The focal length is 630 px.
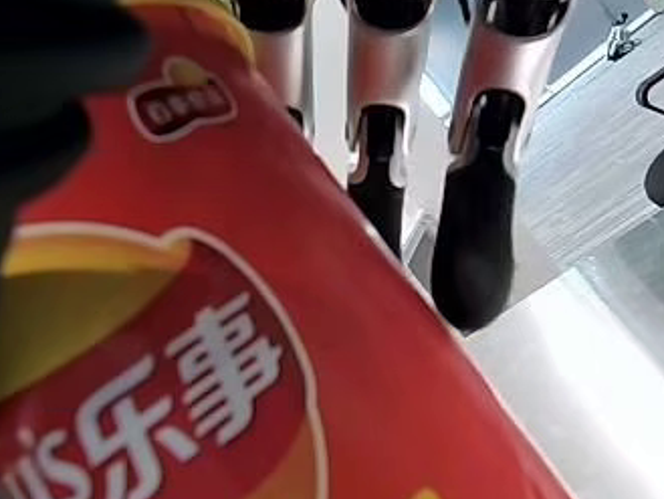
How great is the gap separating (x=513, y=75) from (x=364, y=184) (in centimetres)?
4.2

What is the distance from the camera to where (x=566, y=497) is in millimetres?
74

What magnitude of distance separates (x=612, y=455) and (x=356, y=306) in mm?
233

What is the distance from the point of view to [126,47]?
0.177 feet

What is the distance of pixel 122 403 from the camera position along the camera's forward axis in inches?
2.72

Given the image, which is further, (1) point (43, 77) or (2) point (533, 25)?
(2) point (533, 25)

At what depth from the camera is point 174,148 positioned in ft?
0.254

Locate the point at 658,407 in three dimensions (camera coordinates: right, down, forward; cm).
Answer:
(13.7, 6.6, 26.9)

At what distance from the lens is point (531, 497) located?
0.232ft

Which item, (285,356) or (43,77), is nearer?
(43,77)

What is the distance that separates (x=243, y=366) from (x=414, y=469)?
0.071 ft

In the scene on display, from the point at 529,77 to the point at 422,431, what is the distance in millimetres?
81

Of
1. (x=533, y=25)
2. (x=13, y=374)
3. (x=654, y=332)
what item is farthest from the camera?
(x=654, y=332)

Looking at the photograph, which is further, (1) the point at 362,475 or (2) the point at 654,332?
(2) the point at 654,332

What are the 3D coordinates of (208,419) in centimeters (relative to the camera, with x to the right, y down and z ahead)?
(-1.3, 1.8, 6.8)

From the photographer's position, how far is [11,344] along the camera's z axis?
0.070m

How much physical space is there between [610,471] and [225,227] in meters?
0.239

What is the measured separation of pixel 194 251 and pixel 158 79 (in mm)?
23

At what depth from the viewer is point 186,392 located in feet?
0.226

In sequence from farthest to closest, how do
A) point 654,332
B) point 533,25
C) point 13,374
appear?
point 654,332, point 533,25, point 13,374

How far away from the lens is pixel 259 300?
0.072 m

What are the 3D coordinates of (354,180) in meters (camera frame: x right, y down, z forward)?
(0.005, -0.016, 0.153)

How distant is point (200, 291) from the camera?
72 mm
